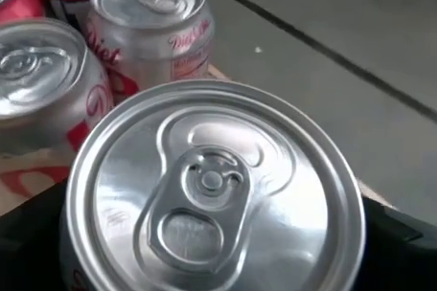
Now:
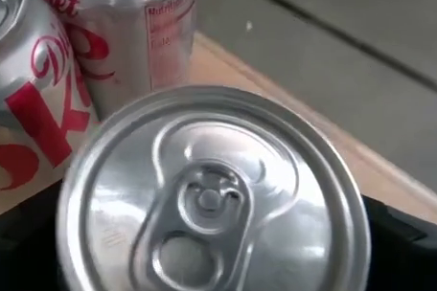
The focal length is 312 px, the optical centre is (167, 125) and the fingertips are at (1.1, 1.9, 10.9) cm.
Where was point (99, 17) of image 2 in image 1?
[134, 66]
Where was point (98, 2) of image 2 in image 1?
[134, 55]
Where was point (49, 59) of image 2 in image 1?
[98, 102]
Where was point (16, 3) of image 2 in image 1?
[77, 60]
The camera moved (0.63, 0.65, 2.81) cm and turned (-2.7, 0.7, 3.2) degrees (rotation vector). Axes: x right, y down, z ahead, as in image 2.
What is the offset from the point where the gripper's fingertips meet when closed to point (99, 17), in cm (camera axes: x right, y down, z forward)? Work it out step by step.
In image 1: (134, 66)
Lens distortion: small
Without the rotation = (134, 66) rotated by (2.7, -0.7, -3.2) degrees = (126, 53)
Shift in y = 53 − 17 = 36 px
Pixels from centre = 53 − 125 = -72 px
Depth = (focal length × move down − pixels from centre × move ahead) / shift = (312 × 0.65 − (-72) × 2.81) / 36 = (202.8 − (-202.32)) / 36 = 405.12 / 36 = 11.3 cm
Right of the camera = (x − centre x) × depth / focal length = (99 − 167) × 11.3 / 312 = -2.5 cm
Down from the camera = (y − centre y) × depth / focal length = (17 − 125) × 11.3 / 312 = -3.9 cm
Offset = (right, down, depth) − fingertips = (-2.5, -3.9, 11.3) − (1.1, 1.9, 10.9) = (-3.6, -5.8, 0.4) cm
Between the fingers? no
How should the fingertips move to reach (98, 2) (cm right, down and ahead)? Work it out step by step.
In image 1: (134, 55)
Lens distortion: small
Without the rotation = (134, 55) rotated by (2.7, -0.7, -3.2) degrees = (125, 41)
Shift in y = 41 − 2 = 39 px
Pixels from centre = 41 − 125 = -84 px
Depth = (focal length × move down − pixels from centre × move ahead) / shift = (312 × 0.65 − (-84) × 2.81) / 39 = (202.8 − (-236.04)) / 39 = 438.84 / 39 = 11.3 cm
Right of the camera = (x − centre x) × depth / focal length = (98 − 167) × 11.3 / 312 = -2.5 cm
Down from the camera = (y − centre y) × depth / focal length = (2 − 125) × 11.3 / 312 = -4.5 cm
Offset = (right, down, depth) − fingertips = (-2.5, -4.5, 11.3) − (1.1, 1.9, 10.9) = (-3.6, -6.4, 0.4) cm
Between the fingers? no
